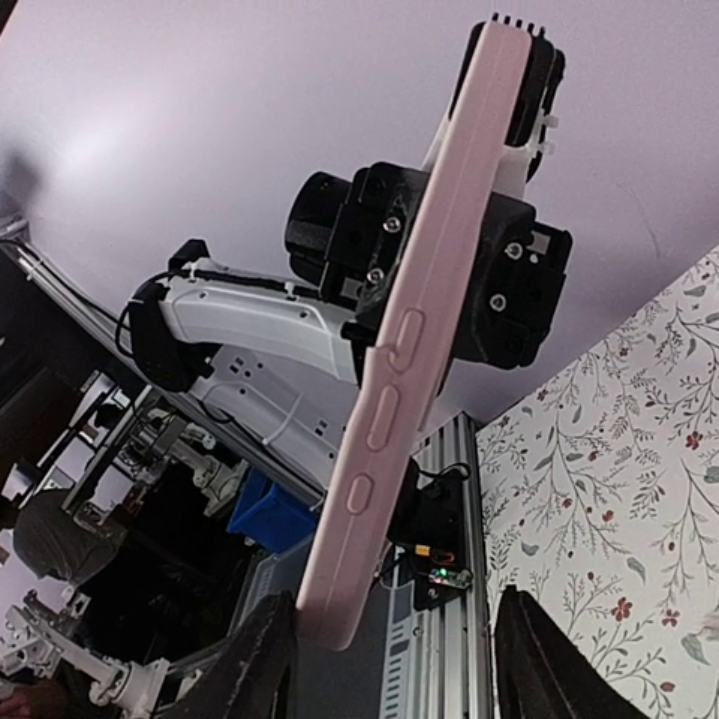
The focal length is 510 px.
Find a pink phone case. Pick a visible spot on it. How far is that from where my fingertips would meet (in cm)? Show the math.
Where the fingertips would meet: at (398, 619), depth ≈ 9.3 cm
Pink phone case: at (406, 360), depth ≈ 9.1 cm
Forward = object depth − fingertip depth = 9.1 − 9.3 = -0.2 cm
Right of the fingertips ≈ 0.1 cm
Down from the fingertips ≈ -5.2 cm
Distance = √(forward² + right² + down²) = √((-0.2)² + 0.1² + (-5.2)²) = 5.2 cm
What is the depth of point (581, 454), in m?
0.507
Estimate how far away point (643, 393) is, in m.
0.493
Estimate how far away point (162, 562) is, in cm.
307.0
